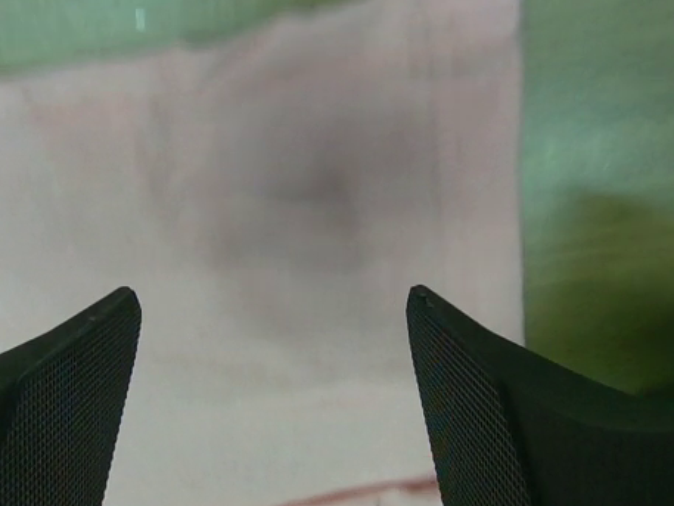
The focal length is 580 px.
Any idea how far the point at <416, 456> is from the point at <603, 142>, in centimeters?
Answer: around 13.1 cm
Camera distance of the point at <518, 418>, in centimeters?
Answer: around 8.1 cm
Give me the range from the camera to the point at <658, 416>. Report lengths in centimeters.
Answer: around 7.1 cm
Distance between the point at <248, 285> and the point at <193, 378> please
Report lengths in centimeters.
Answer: around 4.6 cm
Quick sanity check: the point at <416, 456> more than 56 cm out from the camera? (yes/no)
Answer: no
